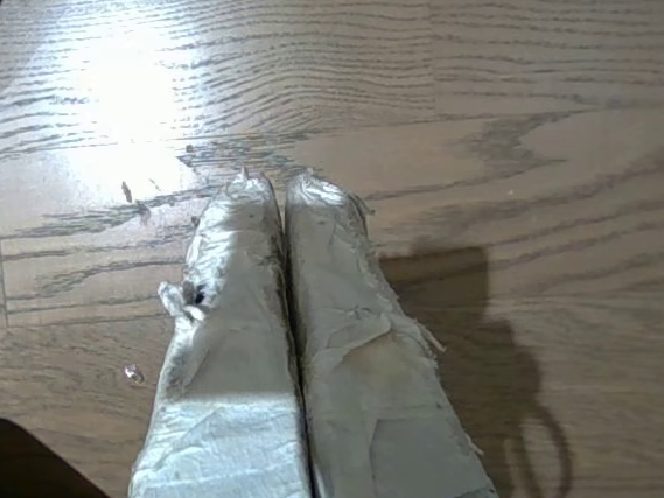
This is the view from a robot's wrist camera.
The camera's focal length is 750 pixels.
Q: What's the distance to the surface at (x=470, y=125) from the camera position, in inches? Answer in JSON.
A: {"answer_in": 22.1}
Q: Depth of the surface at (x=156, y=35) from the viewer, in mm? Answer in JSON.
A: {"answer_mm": 538}
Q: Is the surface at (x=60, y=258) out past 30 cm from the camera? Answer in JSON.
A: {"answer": true}
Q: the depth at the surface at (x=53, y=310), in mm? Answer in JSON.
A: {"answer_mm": 545}
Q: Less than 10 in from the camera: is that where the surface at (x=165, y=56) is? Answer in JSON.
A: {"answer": false}
